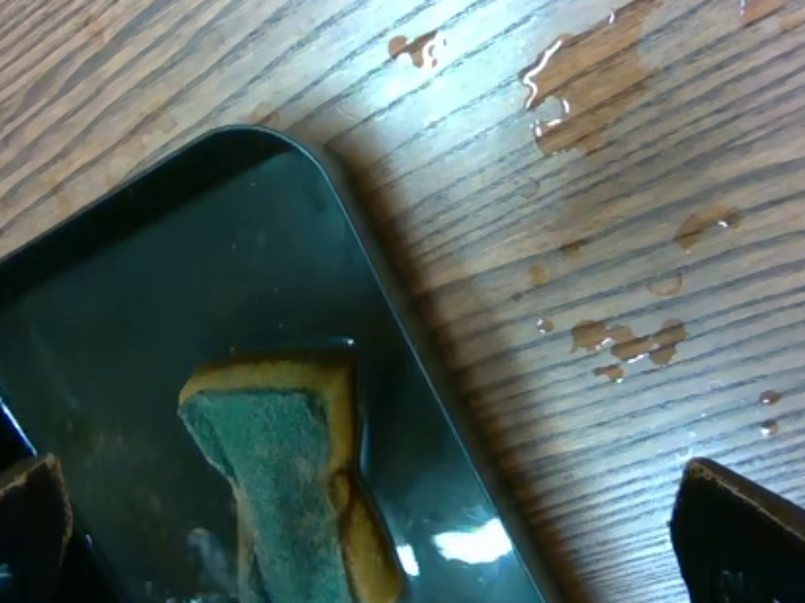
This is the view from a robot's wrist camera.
<question>Which way, and how far, should the hand shift sideways to be centered on the narrow black tray at (x=100, y=340)?</question>
<answer>9.8 centimetres to the left.</answer>
<question>Which way, and how far, should the hand shift sideways to be centered on the green-and-yellow sponge at (x=286, y=477)?</question>
<answer>2.5 centimetres to the left.</answer>
<question>how far ahead of the gripper tips is the green-and-yellow sponge at (x=286, y=477) along its axis</question>
<answer>7.7 centimetres.</answer>
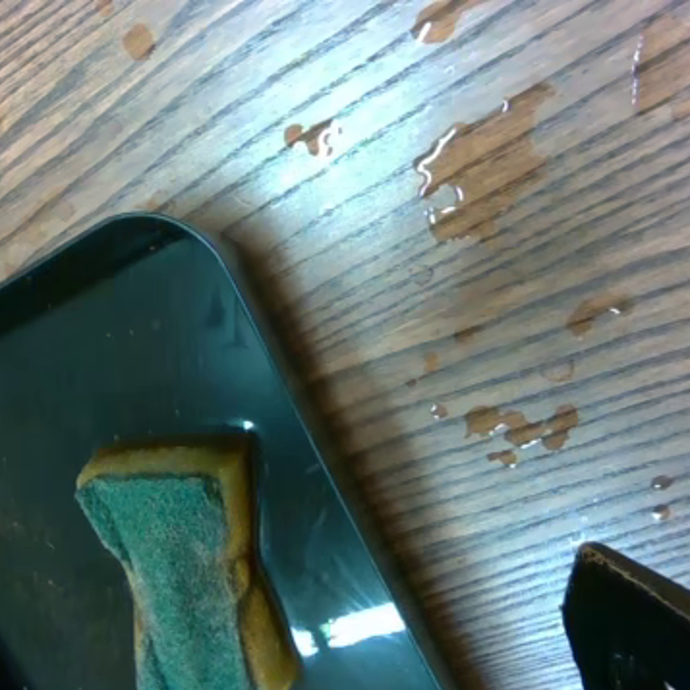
<question>Which way, and how far, should the hand shift sideways to be centered on the black tray at (x=37, y=387)?</question>
<answer>8.1 centimetres to the left.</answer>
<question>how far ahead of the gripper tips is the black tray at (x=37, y=387) along its axis</question>
<answer>12.4 centimetres.</answer>
